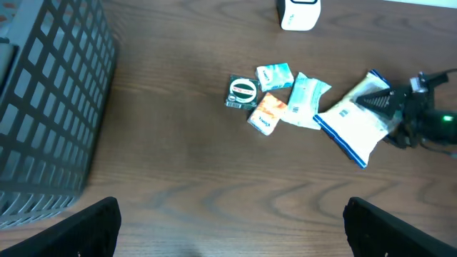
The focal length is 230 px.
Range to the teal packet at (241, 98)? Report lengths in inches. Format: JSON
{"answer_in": 18.7}
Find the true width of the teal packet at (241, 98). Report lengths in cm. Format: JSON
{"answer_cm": 5.9}
